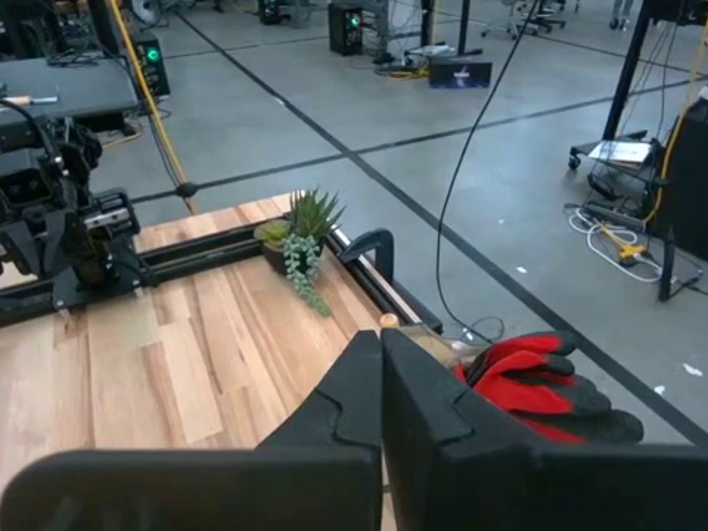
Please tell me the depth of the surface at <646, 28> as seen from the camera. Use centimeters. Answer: 251.4 cm
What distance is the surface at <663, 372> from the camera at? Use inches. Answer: 66.8 in
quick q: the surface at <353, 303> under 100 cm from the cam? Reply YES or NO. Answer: YES
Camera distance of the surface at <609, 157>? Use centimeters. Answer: 272.1 cm
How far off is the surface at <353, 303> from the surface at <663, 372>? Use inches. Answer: 59.0 in
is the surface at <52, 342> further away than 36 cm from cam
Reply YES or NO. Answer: YES
